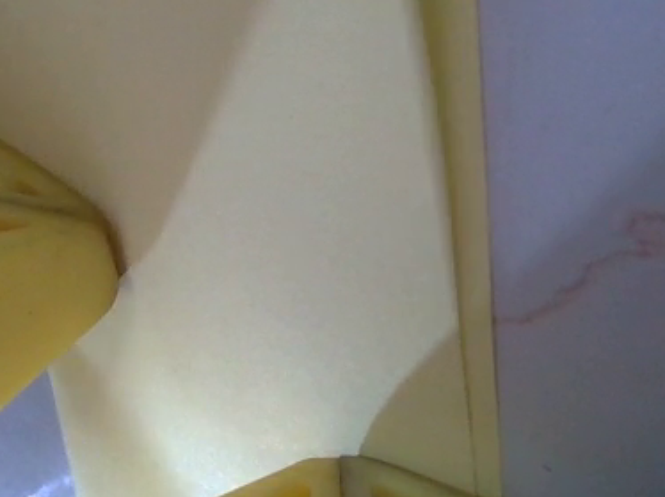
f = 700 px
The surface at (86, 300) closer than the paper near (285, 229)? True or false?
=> false
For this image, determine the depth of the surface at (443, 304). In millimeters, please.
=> approximately 73 mm
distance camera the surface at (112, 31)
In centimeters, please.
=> approximately 9.3 cm
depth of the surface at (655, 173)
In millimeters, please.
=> approximately 55 mm
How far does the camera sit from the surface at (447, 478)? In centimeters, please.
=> approximately 8.1 cm
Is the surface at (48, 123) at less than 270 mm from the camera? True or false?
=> true
